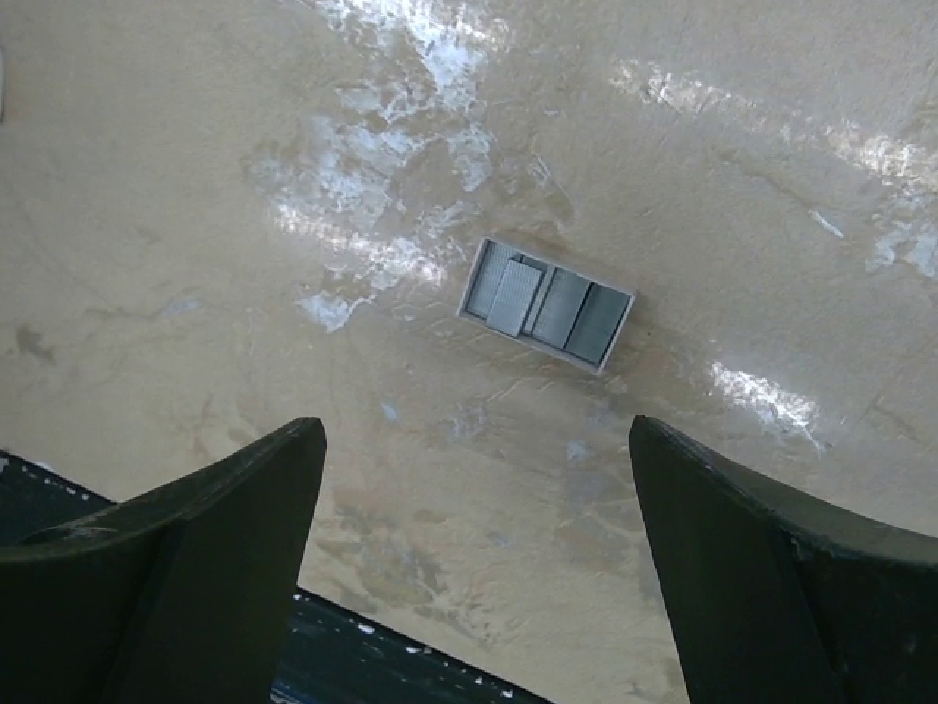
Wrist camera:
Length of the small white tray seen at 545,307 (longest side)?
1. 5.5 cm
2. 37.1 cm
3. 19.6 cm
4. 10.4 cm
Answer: 1
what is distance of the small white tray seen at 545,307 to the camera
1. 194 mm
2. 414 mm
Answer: 1
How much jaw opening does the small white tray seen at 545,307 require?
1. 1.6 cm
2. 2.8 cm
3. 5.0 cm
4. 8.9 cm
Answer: 2
